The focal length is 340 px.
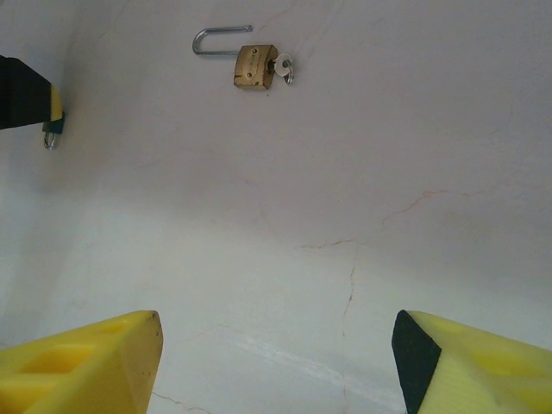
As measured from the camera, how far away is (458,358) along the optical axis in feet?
0.216

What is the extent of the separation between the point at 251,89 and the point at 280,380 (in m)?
0.207

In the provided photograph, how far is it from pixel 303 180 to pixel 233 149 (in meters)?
0.063

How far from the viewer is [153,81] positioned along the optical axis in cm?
29.9

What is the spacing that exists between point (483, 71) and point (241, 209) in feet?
0.560

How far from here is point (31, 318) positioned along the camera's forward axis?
368 mm

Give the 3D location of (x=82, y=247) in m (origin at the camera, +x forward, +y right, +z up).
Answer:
(0.333, -0.190, -0.041)

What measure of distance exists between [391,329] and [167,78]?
26.0 cm

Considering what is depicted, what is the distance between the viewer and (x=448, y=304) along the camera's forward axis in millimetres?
183

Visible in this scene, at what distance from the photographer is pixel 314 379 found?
216mm

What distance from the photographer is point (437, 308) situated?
0.186m

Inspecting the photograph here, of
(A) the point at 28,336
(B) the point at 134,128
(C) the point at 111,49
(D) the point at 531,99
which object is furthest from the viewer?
(A) the point at 28,336

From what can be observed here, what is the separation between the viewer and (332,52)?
22.3 centimetres

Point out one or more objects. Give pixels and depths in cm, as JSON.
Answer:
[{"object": "key", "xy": [282, 65], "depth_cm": 23.5}]

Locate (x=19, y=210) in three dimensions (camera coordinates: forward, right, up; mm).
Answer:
(391, -298, -4)

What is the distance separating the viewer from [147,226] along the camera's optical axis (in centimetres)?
29.3

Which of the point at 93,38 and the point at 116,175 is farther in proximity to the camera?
the point at 93,38

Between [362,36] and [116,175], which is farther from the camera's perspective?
[116,175]
